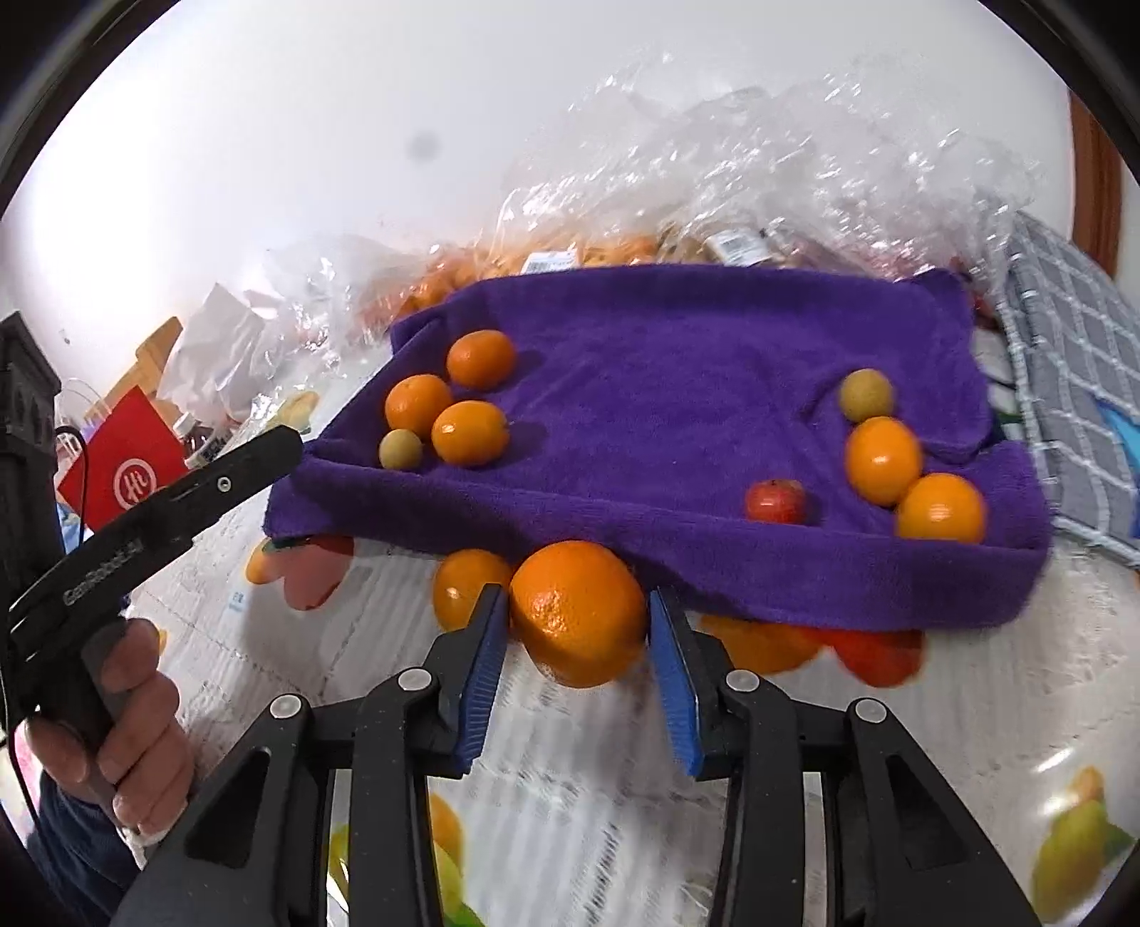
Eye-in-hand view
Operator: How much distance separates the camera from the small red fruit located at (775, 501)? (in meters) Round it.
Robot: Close to 0.14 m.
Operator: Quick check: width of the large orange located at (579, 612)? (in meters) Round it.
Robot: I'd say 0.04 m.
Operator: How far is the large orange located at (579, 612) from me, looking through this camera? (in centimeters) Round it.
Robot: The large orange located at (579, 612) sits about 11 cm away.
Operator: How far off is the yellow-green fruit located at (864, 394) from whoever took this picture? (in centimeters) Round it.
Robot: Approximately 16 cm.
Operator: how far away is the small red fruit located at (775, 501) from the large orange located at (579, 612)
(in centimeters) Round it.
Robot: 8 cm
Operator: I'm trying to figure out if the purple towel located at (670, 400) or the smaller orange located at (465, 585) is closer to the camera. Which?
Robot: The smaller orange sits closer.
